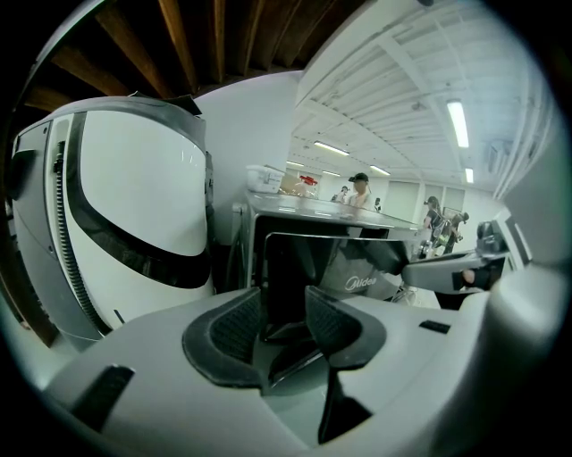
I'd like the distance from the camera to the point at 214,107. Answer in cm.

About 104.6 cm.

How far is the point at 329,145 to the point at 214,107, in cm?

My estimate is 361.5 cm.

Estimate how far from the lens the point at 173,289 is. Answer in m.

The camera is 0.248 m from the point at 173,289.

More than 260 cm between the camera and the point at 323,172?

yes

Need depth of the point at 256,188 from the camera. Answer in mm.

Its depth is about 499 mm.

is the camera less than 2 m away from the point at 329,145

no

